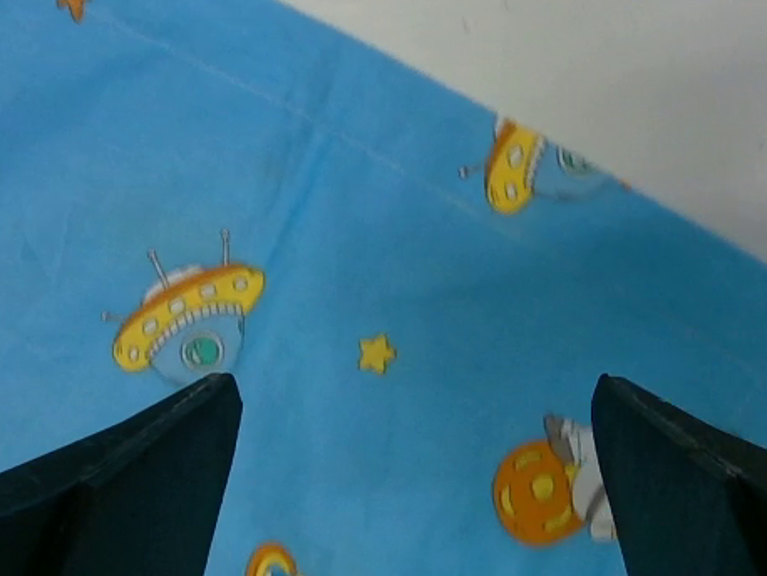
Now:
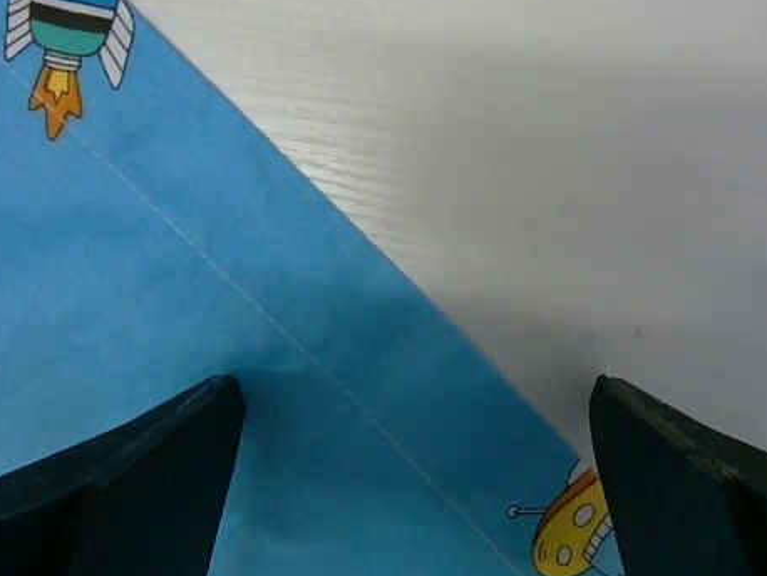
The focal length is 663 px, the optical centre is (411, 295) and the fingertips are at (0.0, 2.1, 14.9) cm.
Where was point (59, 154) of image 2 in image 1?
[86, 30]
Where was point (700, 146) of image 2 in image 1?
out of view
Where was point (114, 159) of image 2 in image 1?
[120, 20]
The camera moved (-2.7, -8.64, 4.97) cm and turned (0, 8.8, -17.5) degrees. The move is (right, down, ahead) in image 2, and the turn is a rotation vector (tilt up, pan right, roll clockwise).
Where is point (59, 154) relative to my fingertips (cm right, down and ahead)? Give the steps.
In image 1: (86, 30)
Lens distortion: small
With the camera's turn undone = (86, 30) rotated by (0, -8.8, 17.5) degrees = (57, -101)
Disparity in y = -101 - 154 = -255 px
Pixels from centre = -101 - 295 = -396 px
Depth = (focal length × move down - pixels from centre × move ahead) / disparity = (663 × (-8.64) - (-396) × 4.97) / (-255) = (-5728.32 - (-1968.12)) / (-255) = -3760.2 / (-255) = 14.7 cm
Right of the camera = (x - centre x) × depth / focal length = (59 - 411) × 14.7 / 663 = -7.8 cm
Down from the camera = (y - centre y) × depth / focal length = (154 - 295) × 14.7 / 663 = -3.1 cm
From the fingertips = (right, down, depth) - fingertips = (-7.8, -3.1, 14.7) - (0.0, 2.1, 14.9) = (-7.8, -5.2, -0.2) cm
Is that point where the fingertips would close? no
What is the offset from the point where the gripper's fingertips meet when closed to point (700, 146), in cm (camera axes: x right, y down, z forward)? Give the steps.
In image 1: out of view, so can't triangulate
Depth by eye ≈ 14.3 cm
Right of the camera = (x - centre x) × depth / focal length = (700 - 411) × 14.3 / 663 = 6.2 cm
Down from the camera = (y - centre y) × depth / focal length = (146 - 295) × 14.3 / 663 = -3.2 cm
From the fingertips = (right, down, depth) - fingertips = (6.2, -3.2, 14.3) - (0.0, 2.1, 14.9) = (6.2, -5.3, -0.6) cm
Is that point where the fingertips would close? no
